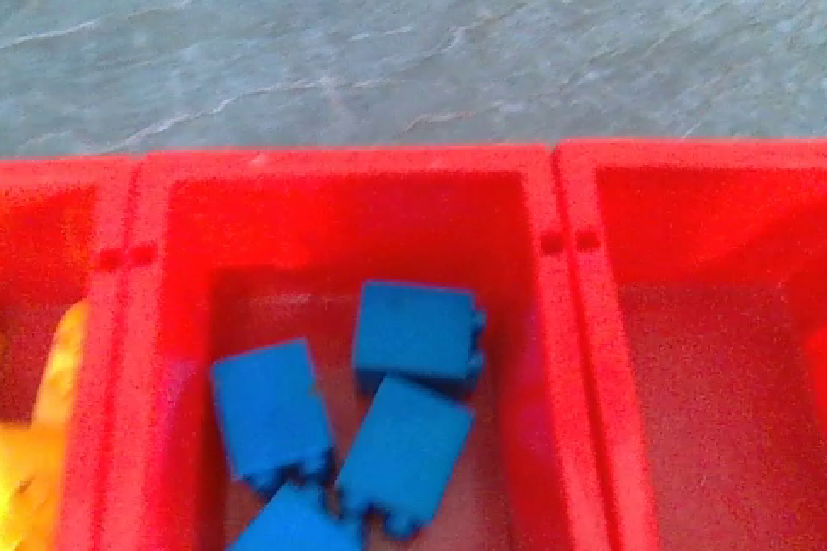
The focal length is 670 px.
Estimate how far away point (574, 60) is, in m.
0.308
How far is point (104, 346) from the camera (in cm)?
17.0
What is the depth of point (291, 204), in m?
0.202
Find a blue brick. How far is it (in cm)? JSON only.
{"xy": [409, 441], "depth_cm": 20.7}
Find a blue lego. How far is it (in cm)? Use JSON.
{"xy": [269, 407], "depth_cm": 21.1}
